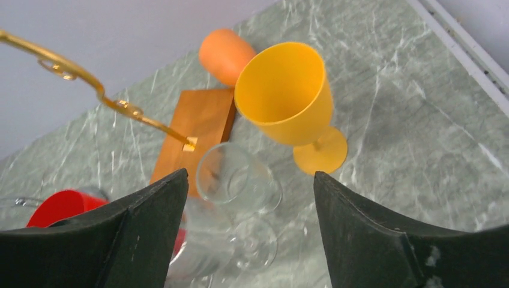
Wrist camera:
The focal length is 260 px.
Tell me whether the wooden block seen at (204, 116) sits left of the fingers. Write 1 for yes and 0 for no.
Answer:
1
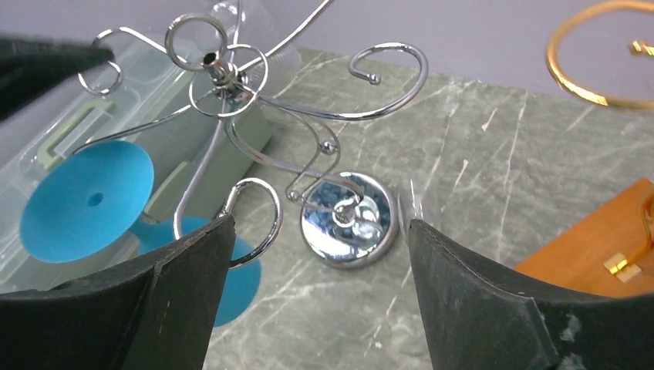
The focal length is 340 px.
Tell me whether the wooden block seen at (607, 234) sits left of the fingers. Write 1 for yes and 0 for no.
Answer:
0
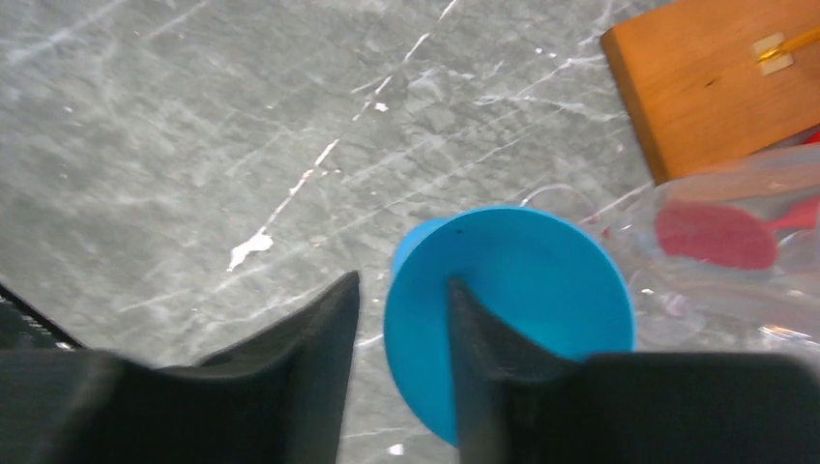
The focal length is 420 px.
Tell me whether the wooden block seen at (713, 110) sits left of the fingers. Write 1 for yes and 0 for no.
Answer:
0
